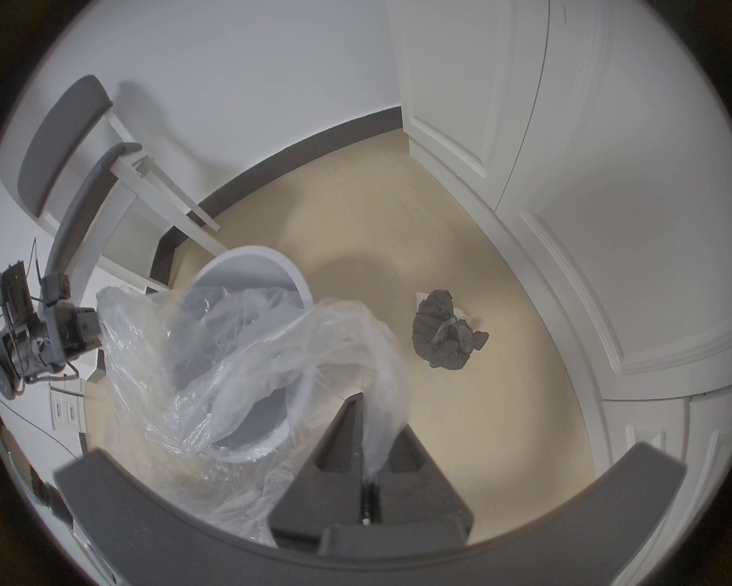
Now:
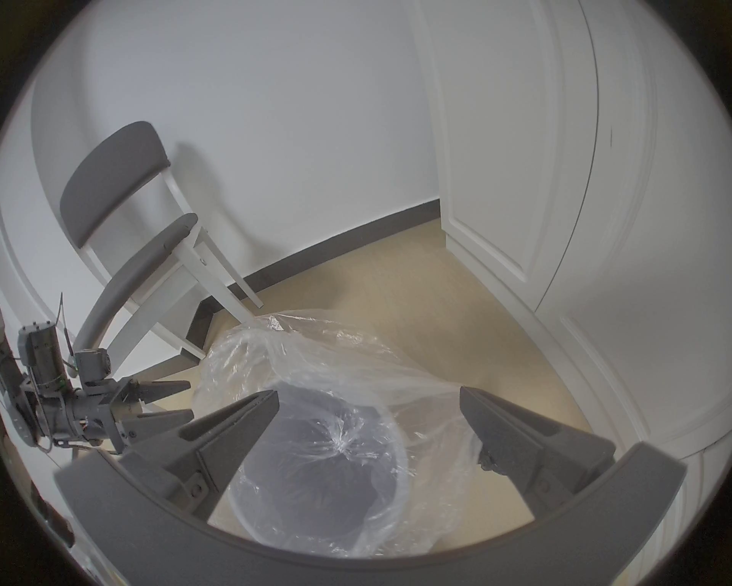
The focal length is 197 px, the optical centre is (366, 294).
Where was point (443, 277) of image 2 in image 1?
[403, 181]
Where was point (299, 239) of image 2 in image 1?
[251, 153]
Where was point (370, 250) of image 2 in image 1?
[329, 159]
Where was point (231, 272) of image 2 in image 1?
[183, 199]
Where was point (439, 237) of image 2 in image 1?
[403, 143]
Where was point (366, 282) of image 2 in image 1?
[322, 190]
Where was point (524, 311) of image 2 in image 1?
[485, 213]
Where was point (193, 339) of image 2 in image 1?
[157, 277]
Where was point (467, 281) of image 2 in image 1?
[428, 185]
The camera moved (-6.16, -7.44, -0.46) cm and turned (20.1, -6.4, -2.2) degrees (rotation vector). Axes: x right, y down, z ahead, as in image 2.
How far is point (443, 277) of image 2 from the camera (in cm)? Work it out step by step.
In image 1: (403, 181)
Lens distortion: too large to triangulate
Depth ≈ 59.6 cm
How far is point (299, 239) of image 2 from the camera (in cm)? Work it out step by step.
In image 1: (251, 153)
Lens distortion: too large to triangulate
Depth ≈ 72.6 cm
